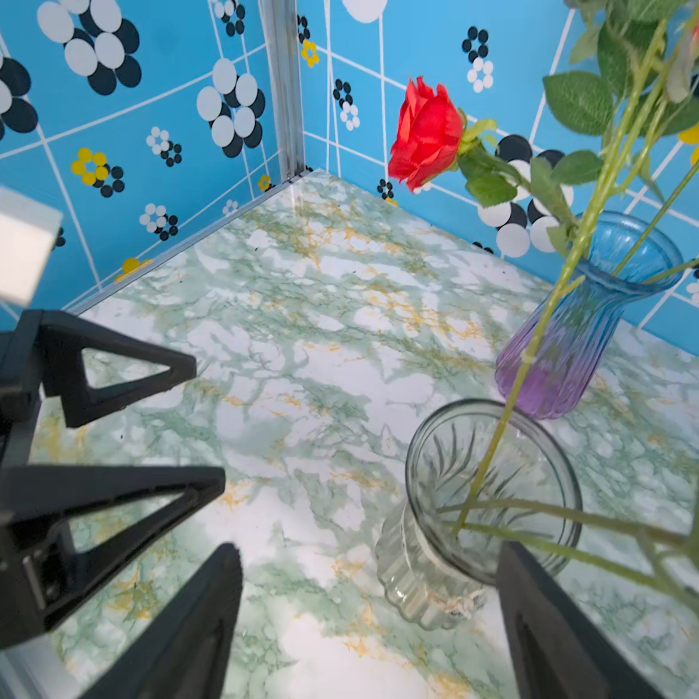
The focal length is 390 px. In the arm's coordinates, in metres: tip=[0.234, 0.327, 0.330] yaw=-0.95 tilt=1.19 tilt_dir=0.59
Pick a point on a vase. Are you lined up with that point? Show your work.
Vase: at (588, 314)
Where the gripper would land if it went straight down: (334, 669)
Error right in the picture ~ 0.225 m
Error up in the picture ~ 0.240 m
Picture right, in the arm's axes = (cos(yaw), sin(yaw)) = (cos(-0.95), sin(-0.95)) = (0.582, -0.813)
Picture up, in the arm's axes = (-sin(yaw), cos(yaw)) = (0.813, 0.582)
Move = error right * picture right + error up * picture up = 0.225 * (0.582, -0.813) + 0.240 * (0.813, 0.582) = (0.326, -0.043) m
Target = tip + move = (0.234, 0.327) + (0.326, -0.043) = (0.560, 0.284) m
Length of the move = sqrt(0.326**2 + (-0.043)**2) = 0.329 m
Lined up (within 0.02 m)? 0.329 >= 0.02, so no
